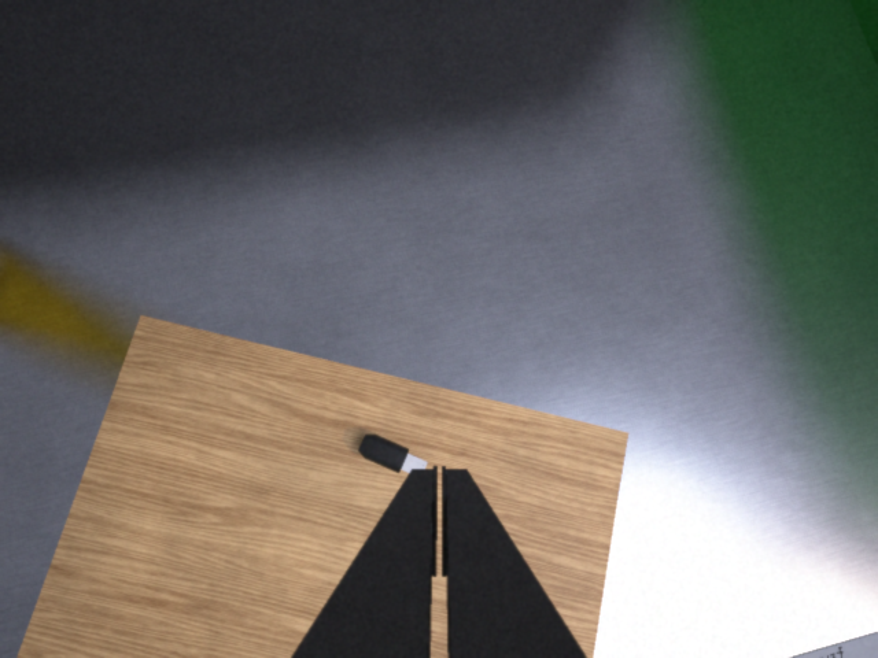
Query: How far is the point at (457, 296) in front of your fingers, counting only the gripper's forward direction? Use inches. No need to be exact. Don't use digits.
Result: twelve inches
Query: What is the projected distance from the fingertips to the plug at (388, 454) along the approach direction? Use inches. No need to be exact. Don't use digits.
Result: ten inches
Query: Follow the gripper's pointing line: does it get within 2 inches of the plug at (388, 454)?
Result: no
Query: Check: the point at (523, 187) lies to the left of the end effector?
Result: no
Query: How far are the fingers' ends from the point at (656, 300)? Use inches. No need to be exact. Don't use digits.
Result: fourteen inches
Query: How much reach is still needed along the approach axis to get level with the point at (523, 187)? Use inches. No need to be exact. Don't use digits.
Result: fourteen inches
